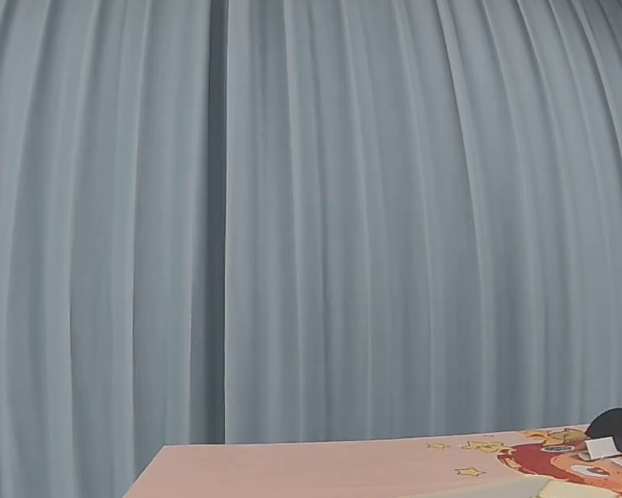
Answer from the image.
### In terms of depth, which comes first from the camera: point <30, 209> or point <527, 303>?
Should be point <30, 209>.

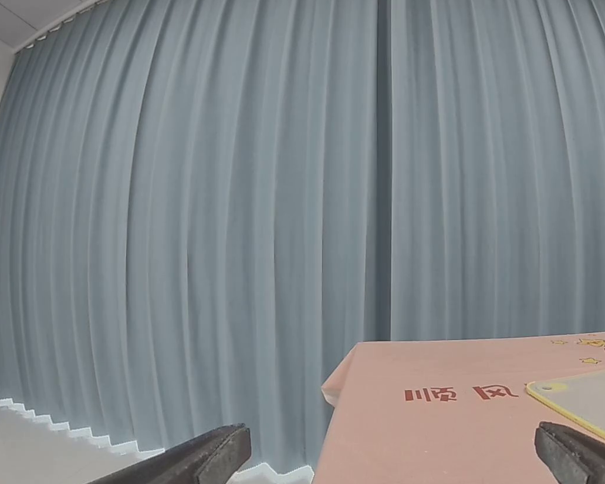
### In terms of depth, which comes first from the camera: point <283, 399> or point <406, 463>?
Should be point <406, 463>.

